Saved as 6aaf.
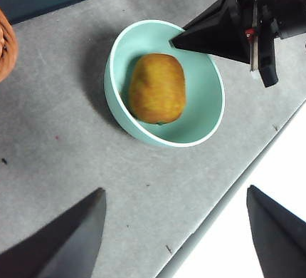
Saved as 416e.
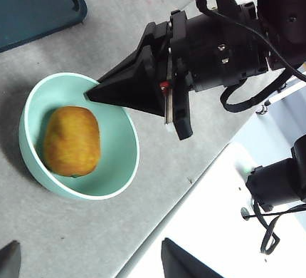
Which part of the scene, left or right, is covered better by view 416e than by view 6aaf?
Right.
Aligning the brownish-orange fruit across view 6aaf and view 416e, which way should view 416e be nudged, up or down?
Up.
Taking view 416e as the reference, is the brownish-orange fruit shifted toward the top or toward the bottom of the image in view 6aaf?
Toward the top.
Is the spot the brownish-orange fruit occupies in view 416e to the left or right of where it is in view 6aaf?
Left.
